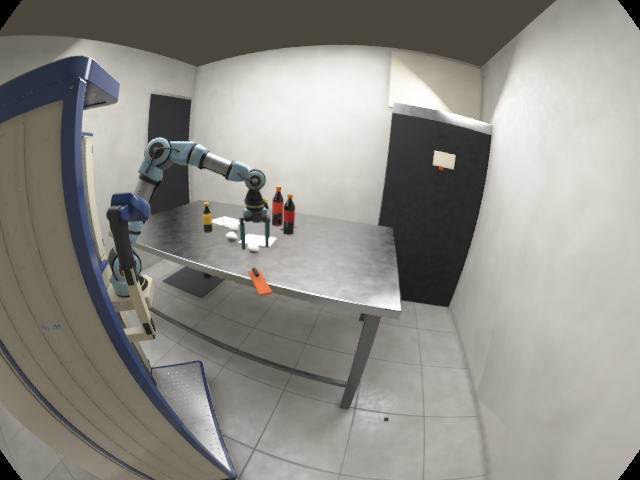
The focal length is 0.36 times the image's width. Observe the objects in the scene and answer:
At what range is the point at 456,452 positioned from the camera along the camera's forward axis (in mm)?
741

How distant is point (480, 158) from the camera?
1.61 metres

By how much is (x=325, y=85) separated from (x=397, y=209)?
1466 millimetres

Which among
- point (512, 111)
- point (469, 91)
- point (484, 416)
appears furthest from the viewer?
point (469, 91)

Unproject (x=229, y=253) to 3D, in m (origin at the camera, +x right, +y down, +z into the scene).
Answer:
(-0.438, 0.065, 1.057)

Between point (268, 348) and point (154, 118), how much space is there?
2.71 meters

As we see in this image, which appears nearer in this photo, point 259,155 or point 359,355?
point 359,355

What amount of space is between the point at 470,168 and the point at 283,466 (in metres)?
2.50

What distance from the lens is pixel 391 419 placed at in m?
1.03

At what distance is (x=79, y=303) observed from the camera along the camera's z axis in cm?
17.4

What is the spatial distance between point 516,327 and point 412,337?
0.93 m

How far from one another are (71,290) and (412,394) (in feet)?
5.53

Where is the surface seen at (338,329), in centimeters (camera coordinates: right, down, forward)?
(15.3, 74.2, 181.1)

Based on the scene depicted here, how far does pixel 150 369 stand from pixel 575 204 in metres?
2.39

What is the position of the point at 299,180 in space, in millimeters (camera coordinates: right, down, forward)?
(-222, -643, 2431)

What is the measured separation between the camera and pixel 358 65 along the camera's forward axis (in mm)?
1852

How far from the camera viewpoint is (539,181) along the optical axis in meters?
0.89

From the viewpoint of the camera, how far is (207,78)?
7.395ft

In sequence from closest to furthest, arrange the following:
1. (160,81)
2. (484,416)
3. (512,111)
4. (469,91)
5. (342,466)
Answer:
(342,466)
(484,416)
(512,111)
(469,91)
(160,81)

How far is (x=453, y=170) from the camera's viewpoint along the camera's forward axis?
1.72 metres

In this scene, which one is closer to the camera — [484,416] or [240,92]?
[484,416]

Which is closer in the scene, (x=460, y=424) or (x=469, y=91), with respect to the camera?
(x=460, y=424)

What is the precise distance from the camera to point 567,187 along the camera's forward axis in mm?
639
